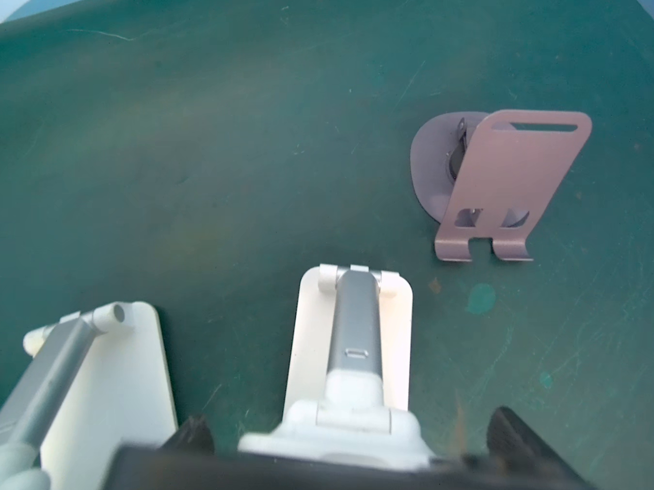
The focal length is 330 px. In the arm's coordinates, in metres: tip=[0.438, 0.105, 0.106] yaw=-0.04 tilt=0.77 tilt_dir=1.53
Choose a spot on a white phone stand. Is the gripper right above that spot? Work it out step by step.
White phone stand: pixel (355, 328)
Spot straight below the gripper: (342, 441)
Offset right in the picture ~ 0.005 m
Offset up in the picture ~ 0.034 m
Picture right, in the arm's axes = (cos(yaw), sin(yaw)) = (cos(-0.04), sin(-0.04)) = (0.999, -0.040)
Picture up, in the arm's axes = (-sin(yaw), cos(yaw)) = (0.040, 0.999)
Move = offset right * picture right + offset up * picture up = 0.005 * (0.999, -0.040) + 0.034 * (0.040, 0.999) = (0.006, 0.034) m
New position = tip + move = (0.438, 0.105) + (0.006, 0.034) = (0.444, 0.139) m
Length of the move = sqrt(0.006**2 + 0.034**2) = 0.035 m
Lined up (within 0.02 m)? 0.035 >= 0.02, so no
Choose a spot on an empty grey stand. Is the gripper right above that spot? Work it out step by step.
Empty grey stand: pixel (511, 176)
Spot straight below the gripper: (342, 441)
Offset right in the picture ~ 0.087 m
Offset up in the picture ~ 0.109 m
Picture right, in the arm's axes = (cos(yaw), sin(yaw)) = (cos(-0.04), sin(-0.04)) = (0.999, -0.040)
Picture up, in the arm's axes = (-sin(yaw), cos(yaw)) = (0.040, 0.999)
Move = offset right * picture right + offset up * picture up = 0.087 * (0.999, -0.040) + 0.109 * (0.040, 0.999) = (0.091, 0.105) m
New position = tip + move = (0.438, 0.105) + (0.091, 0.105) = (0.529, 0.210) m
Length of the move = sqrt(0.091**2 + 0.105**2) = 0.139 m
Lined up (within 0.02 m)? 0.139 >= 0.02, so no
